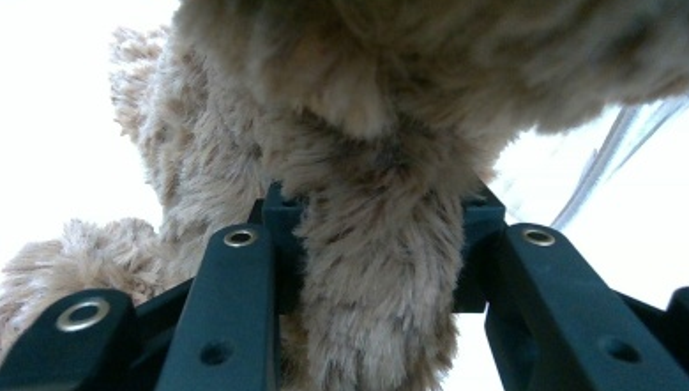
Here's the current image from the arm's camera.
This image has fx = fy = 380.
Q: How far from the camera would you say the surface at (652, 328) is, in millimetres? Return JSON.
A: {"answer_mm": 64}
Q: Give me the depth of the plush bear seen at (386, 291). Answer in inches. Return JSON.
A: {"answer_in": 3.0}
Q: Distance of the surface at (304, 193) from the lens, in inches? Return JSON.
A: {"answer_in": 3.2}
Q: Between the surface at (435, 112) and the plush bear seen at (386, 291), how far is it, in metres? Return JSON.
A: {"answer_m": 0.036}
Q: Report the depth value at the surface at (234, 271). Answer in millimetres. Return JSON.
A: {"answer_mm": 66}
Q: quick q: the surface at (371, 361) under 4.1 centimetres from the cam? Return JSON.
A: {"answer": false}
